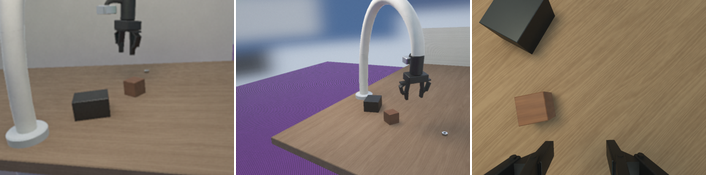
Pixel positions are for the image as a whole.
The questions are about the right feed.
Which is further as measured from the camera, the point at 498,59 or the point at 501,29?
the point at 498,59

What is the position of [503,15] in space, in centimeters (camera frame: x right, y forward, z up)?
(-12.9, 18.2, 10.9)

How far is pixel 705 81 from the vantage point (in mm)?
227

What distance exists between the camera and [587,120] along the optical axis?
0.719 ft

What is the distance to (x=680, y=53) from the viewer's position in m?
0.231

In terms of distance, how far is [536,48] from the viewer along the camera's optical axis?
22.9cm

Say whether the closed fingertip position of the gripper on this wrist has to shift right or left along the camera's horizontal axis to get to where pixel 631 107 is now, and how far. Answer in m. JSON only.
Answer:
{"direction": "right", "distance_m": 0.086}

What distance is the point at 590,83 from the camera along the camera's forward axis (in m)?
0.225

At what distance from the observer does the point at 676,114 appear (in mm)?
221

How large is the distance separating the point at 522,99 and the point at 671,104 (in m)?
0.255

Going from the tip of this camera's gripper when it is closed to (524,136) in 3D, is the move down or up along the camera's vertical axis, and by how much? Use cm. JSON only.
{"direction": "down", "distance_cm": 3.0}

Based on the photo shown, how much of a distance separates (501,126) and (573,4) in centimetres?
26.8

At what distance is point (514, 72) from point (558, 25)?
0.123 metres

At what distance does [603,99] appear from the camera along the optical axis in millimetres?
222

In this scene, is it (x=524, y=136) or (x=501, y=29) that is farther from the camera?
(x=524, y=136)

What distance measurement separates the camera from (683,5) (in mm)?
239

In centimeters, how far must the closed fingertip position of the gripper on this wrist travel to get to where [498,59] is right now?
22.5

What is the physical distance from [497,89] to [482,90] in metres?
0.026

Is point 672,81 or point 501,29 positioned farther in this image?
point 672,81

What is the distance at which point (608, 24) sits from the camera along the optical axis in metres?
0.234

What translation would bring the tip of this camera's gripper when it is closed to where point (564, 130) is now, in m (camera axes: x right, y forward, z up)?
(-0.036, 0.100, -0.019)

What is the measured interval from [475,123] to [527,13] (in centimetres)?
21.1

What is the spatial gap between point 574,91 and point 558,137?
8.8cm

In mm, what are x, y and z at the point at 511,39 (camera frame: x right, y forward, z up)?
(-115, 179, 72)

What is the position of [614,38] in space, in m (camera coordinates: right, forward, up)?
(0.050, 0.232, 0.095)
